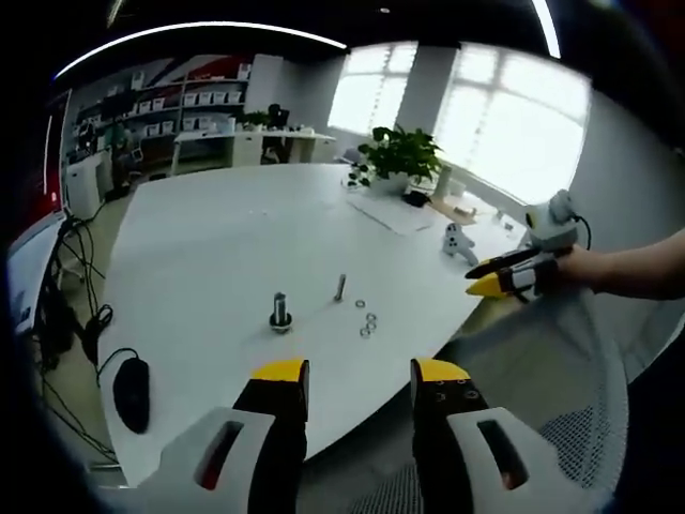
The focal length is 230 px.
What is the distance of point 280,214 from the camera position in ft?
2.148

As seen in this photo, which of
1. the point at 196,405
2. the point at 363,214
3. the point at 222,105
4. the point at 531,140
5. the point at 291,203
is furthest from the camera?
the point at 222,105

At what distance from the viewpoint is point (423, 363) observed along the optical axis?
0.311 feet

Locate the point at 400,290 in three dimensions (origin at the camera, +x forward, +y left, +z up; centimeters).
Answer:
(48.7, -9.7, -6.6)

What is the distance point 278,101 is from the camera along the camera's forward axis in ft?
13.788

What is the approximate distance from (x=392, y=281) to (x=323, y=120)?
4.606 metres

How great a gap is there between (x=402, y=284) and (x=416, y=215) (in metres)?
0.505

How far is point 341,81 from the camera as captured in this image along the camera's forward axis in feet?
11.140

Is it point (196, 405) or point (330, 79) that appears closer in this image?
point (196, 405)

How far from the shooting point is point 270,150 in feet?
11.530

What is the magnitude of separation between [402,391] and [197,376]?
0.994 ft

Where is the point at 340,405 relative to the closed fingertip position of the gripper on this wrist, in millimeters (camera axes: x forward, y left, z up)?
(132, 18, -142)

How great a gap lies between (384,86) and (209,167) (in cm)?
333.6

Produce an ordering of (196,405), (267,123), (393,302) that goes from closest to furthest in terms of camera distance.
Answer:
(196,405) → (393,302) → (267,123)

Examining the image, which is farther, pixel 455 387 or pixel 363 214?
pixel 363 214

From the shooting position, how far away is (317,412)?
0.787ft

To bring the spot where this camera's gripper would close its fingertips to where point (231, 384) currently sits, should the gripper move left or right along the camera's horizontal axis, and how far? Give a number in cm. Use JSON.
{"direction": "left", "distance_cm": 16.5}

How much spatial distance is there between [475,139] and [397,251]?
2.434m

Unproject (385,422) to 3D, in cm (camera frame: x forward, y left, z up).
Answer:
(25.2, -4.1, -22.3)

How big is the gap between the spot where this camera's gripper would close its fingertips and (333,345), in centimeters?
23.0

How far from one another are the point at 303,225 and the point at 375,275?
0.263 metres

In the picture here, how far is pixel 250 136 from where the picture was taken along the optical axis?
7.904 feet

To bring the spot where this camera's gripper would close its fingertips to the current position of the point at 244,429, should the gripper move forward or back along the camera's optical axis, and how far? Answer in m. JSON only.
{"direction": "back", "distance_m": 0.077}

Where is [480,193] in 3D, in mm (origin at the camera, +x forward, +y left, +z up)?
(2279, -1442, 784)

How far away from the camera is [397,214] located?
86.4 cm

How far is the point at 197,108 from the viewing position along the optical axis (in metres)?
3.178

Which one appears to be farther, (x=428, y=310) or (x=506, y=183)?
(x=506, y=183)
